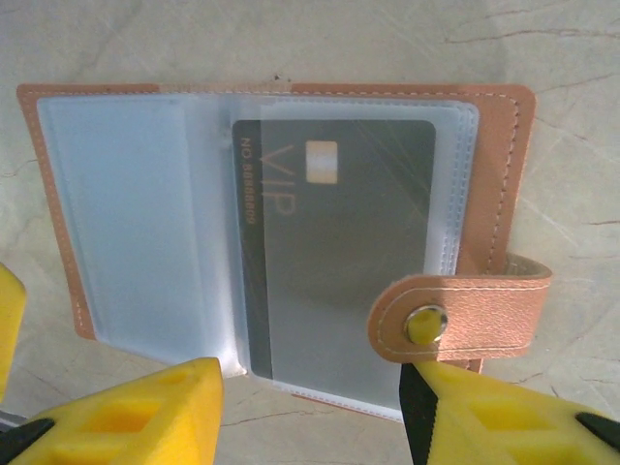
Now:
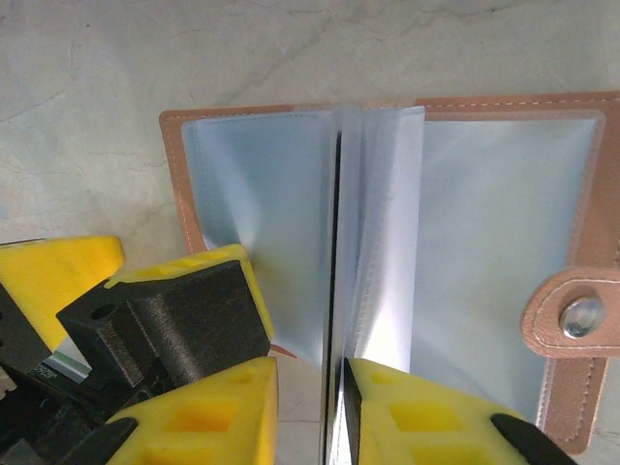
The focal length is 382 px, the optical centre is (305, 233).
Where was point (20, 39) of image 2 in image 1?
out of view
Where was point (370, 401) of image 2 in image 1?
on the gripper
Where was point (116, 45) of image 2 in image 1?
out of view
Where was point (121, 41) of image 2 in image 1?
out of view
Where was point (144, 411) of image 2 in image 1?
on the gripper
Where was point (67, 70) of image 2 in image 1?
out of view
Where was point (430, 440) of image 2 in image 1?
on the gripper
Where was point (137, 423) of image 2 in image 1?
on the gripper
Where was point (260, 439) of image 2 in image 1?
on the gripper
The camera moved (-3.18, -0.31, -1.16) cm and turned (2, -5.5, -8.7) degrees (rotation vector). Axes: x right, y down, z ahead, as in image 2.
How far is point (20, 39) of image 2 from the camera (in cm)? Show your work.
Same point in image 1: out of view, so can't triangulate
Depth ≈ 20.7 cm
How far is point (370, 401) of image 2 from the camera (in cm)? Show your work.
Same point in image 1: it moves with the camera, so can't triangulate
Depth ≈ 6.8 cm
